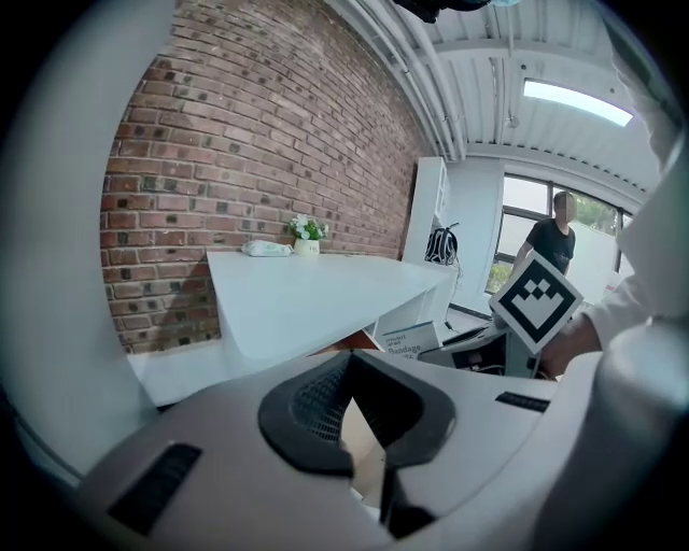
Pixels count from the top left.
How much distance separates the camera from the point at [240, 323]?
Answer:
~175 mm
Distance between the point at [422, 341] and the point at [277, 263] please
Answer:
~473 mm
Please determine how far apart the point at [424, 166] and the point at [419, 201] are.
Answer:
~416 mm
which of the point at [264, 281] and the point at [424, 166] does the camera see from farther away
Answer:
the point at [424, 166]
distance from camera to the point at [324, 183]?
Answer:
~816 mm
Tell me the distance between the camera and the point at [422, 341].
Answer:
~204 mm
